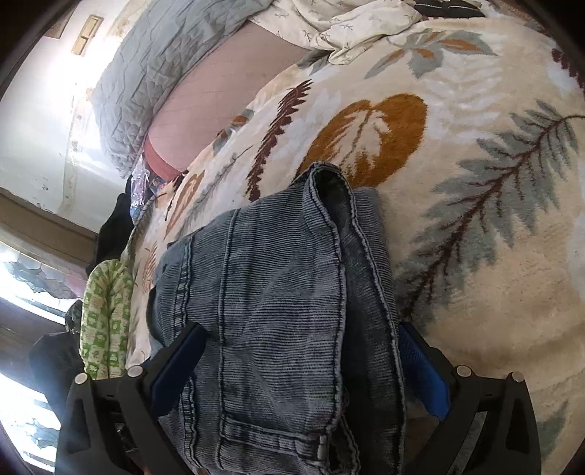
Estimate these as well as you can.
shallower of pixel (197, 312) and pixel (172, 189): pixel (197, 312)
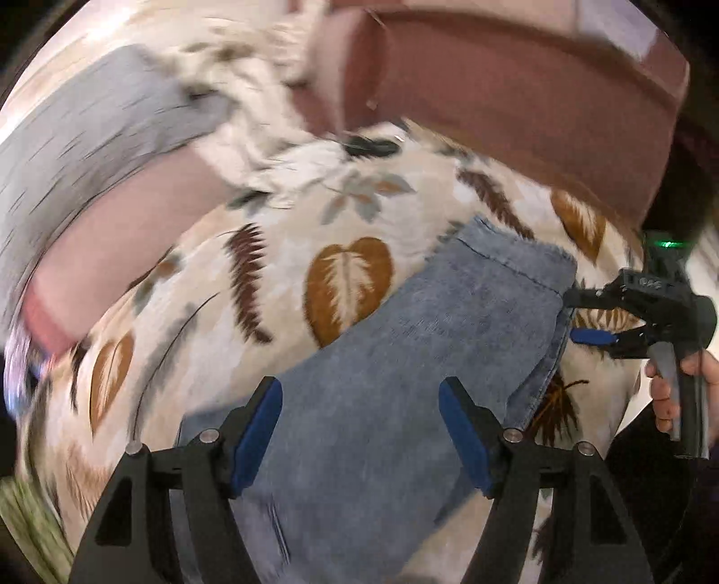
shallower of pixel (321, 352) and pixel (311, 249): pixel (321, 352)
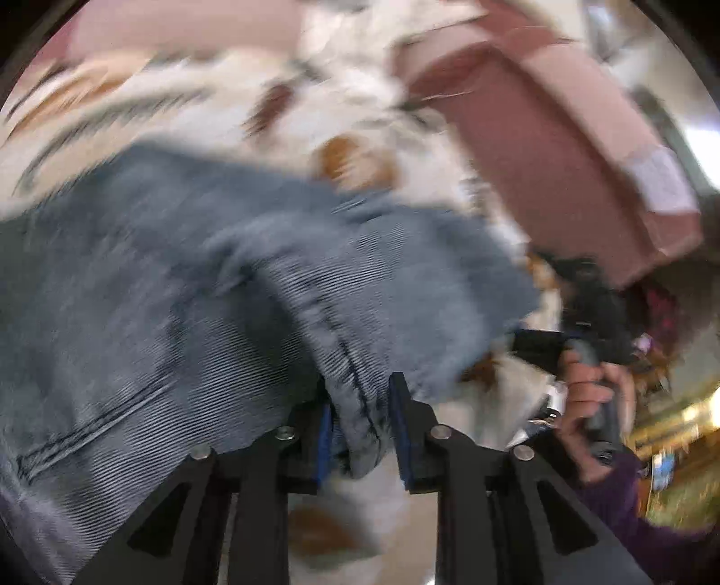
shallower of pixel (400, 431) and pixel (262, 400): pixel (400, 431)
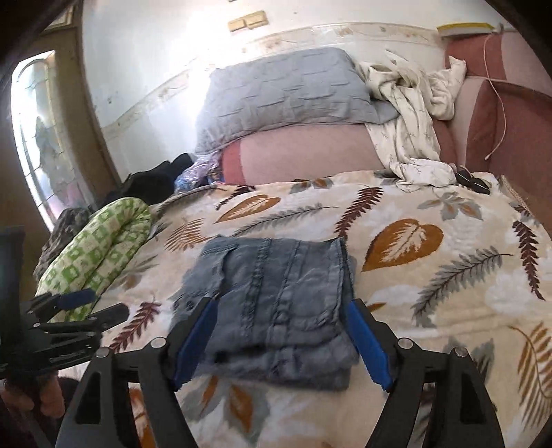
shallower of pixel (295, 194) and pixel (230, 340): pixel (230, 340)
